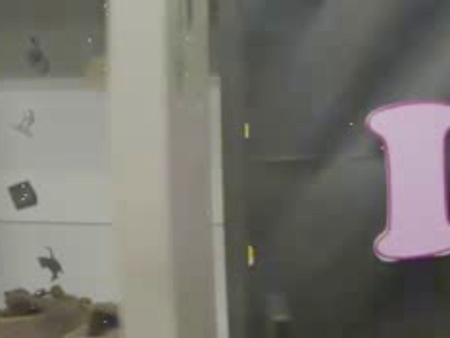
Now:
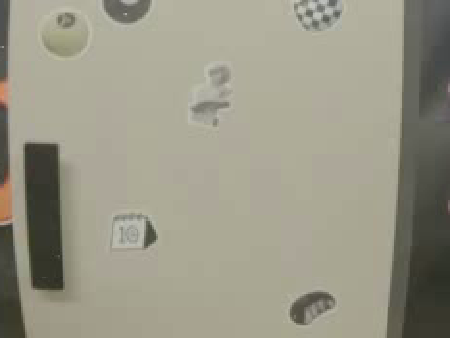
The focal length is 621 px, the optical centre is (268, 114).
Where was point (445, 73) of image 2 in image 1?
[365, 105]
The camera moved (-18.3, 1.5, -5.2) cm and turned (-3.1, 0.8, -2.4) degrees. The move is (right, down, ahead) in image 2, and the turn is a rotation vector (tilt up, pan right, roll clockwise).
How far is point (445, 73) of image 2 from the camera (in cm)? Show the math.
Same point in image 1: (365, 105)
Lens distortion: too large to triangulate
Depth ≈ 112.3 cm
